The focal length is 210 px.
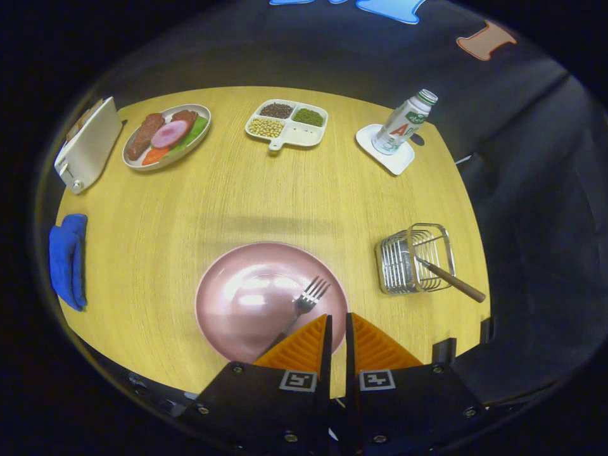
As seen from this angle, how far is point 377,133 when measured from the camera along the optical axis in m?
0.417

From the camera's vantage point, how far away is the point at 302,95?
48.4 centimetres

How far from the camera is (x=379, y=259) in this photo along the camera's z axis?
1.014ft

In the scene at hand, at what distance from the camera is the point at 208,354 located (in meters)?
0.218

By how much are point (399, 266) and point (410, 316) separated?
0.375ft

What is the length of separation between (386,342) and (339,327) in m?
0.179

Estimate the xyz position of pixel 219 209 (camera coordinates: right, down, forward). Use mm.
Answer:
(-135, -34, 310)

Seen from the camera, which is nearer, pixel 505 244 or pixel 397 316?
pixel 397 316

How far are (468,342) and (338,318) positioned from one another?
34.1cm

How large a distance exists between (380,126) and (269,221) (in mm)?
419

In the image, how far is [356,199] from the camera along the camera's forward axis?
366 millimetres

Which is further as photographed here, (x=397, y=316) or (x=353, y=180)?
(x=353, y=180)

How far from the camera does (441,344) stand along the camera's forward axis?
263 mm

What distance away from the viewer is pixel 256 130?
36.8 cm

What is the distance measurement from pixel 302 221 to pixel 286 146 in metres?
0.187

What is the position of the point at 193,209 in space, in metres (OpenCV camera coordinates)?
(-0.180, -0.035, 0.301)

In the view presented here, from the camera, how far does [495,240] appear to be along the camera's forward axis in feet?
1.903

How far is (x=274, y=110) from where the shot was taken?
0.407 m

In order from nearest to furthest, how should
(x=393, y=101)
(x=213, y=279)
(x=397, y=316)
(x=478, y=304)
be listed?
(x=213, y=279)
(x=397, y=316)
(x=478, y=304)
(x=393, y=101)

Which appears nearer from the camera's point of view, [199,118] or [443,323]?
[443,323]

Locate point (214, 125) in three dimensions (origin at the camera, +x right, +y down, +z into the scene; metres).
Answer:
(-0.211, -0.257, 0.379)

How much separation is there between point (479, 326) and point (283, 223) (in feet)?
1.664

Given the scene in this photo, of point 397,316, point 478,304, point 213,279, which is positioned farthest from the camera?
point 478,304
